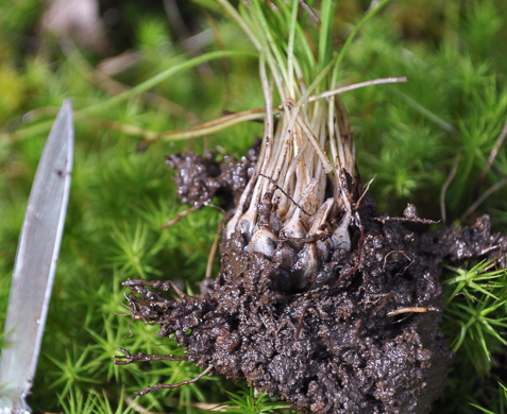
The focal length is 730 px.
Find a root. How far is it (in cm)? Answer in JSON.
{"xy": [172, 385], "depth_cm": 16.1}
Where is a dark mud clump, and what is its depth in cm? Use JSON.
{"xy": [212, 176], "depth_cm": 18.5}
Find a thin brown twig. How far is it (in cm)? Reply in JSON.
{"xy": [357, 87], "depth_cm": 17.1}
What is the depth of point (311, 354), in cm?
15.8
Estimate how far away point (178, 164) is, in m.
0.187
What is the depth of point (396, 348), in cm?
15.9
